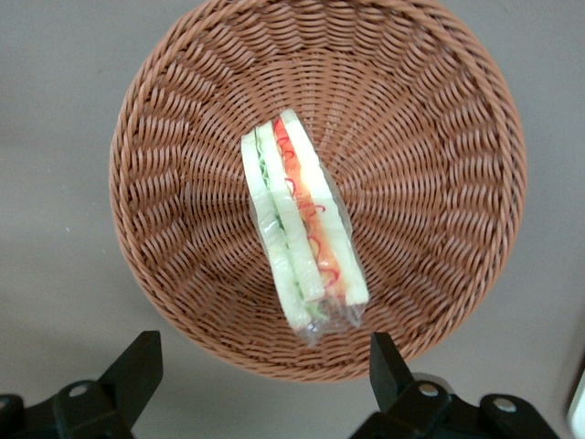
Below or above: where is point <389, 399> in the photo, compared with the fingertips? Below.
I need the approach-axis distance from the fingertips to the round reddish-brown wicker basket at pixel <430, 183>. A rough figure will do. 5 inches.
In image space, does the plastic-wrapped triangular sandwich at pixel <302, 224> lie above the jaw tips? Yes.
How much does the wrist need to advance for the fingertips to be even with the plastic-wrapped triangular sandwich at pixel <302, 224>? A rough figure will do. 2 inches.
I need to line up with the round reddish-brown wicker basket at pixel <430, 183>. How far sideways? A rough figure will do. Right 5 inches.
